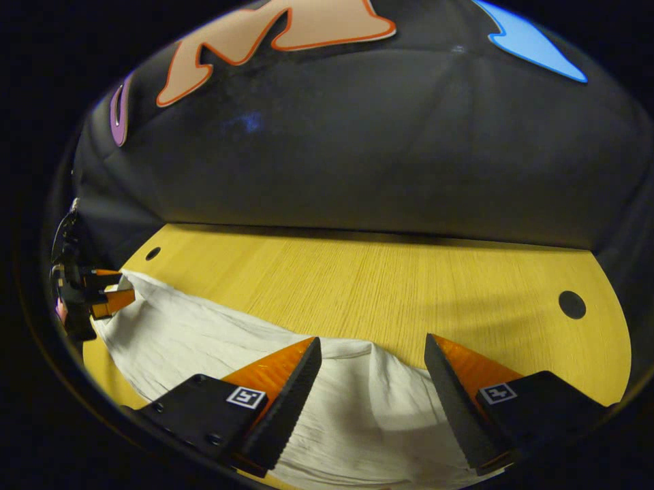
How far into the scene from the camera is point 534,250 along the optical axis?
0.218 meters

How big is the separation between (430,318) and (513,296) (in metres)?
0.112

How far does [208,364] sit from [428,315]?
0.248 m

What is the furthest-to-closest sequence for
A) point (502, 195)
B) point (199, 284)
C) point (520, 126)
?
1. point (199, 284)
2. point (502, 195)
3. point (520, 126)

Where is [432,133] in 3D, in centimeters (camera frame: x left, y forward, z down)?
(-9.4, 16.4, -12.3)

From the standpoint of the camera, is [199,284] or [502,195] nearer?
[502,195]

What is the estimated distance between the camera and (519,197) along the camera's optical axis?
173 mm

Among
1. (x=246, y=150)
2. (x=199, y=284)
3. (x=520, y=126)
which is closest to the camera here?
(x=520, y=126)

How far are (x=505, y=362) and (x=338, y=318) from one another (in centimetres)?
18.1

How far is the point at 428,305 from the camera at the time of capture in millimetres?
202

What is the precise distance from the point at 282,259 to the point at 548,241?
40.3cm

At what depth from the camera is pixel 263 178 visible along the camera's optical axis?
25.8 centimetres

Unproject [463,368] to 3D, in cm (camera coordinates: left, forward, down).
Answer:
(-6.5, 7.7, 7.2)

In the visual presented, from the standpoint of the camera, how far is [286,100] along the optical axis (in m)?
0.174

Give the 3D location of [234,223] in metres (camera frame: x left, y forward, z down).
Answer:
(0.157, 0.344, -0.041)

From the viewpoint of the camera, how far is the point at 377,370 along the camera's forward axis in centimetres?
15.5

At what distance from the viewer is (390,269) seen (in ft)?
0.839

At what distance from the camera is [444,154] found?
0.578 ft

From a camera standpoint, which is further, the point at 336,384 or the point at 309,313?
the point at 309,313

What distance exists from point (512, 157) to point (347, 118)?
177 mm

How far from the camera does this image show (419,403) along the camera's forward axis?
120 millimetres

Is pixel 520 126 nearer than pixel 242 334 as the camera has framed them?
Yes

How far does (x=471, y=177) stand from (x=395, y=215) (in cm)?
10.5
